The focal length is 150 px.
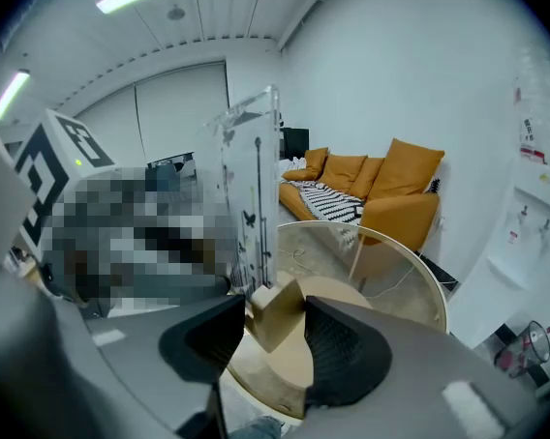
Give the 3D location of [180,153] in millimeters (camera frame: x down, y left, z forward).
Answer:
(-1188, 1667, 2216)

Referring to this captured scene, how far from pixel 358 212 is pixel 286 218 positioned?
922mm

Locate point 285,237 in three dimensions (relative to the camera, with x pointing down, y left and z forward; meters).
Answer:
(0.071, -0.040, 0.574)

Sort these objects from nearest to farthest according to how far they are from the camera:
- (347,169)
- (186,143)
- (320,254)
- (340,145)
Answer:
(320,254)
(347,169)
(340,145)
(186,143)

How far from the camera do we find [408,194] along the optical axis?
2.089 feet

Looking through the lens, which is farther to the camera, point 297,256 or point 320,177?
point 320,177

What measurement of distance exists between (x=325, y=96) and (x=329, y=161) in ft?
2.665

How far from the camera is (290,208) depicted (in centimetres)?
136.7

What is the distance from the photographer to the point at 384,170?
802mm

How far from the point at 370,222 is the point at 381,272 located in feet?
0.640

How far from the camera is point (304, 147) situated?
1.933 metres

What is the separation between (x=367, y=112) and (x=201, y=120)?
8.091ft

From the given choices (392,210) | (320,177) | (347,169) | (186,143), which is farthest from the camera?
(186,143)

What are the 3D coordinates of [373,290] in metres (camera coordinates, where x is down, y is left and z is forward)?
(0.283, -0.395, 0.485)

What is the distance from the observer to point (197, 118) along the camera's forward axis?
6.769ft

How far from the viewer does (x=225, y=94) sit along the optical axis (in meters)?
2.020

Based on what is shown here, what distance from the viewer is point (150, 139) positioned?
195.9 cm

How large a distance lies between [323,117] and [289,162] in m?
0.687

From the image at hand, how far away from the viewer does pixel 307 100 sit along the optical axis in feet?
5.406

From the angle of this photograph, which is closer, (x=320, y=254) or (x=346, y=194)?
(x=320, y=254)

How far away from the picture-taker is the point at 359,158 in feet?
3.332

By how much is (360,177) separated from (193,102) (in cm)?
281.1

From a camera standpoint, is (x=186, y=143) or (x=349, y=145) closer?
(x=349, y=145)
